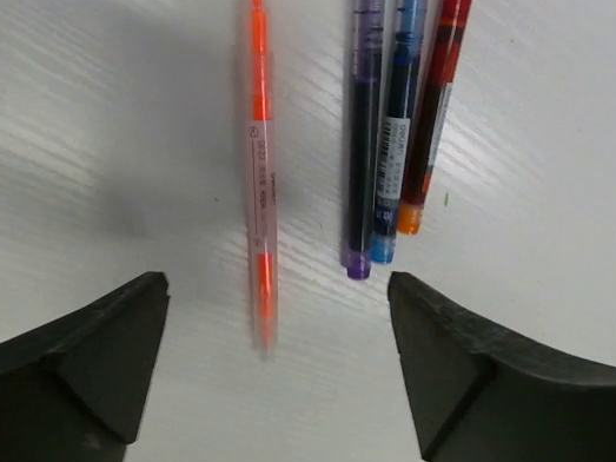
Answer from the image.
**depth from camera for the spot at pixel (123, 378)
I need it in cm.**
I'd estimate 11.0 centimetres.

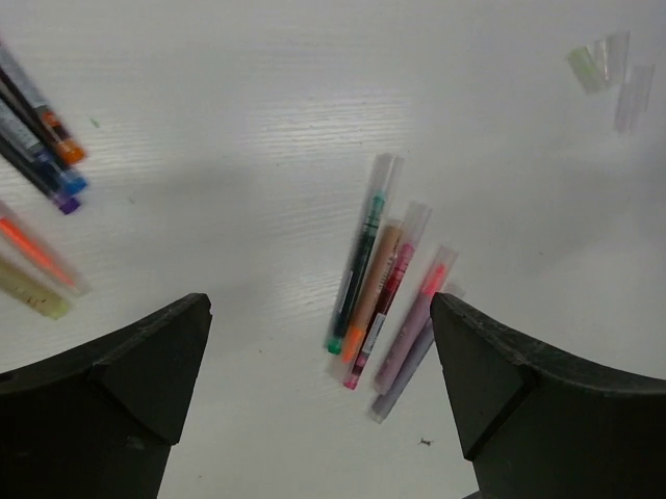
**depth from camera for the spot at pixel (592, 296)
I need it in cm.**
I'd estimate 37.8 centimetres.

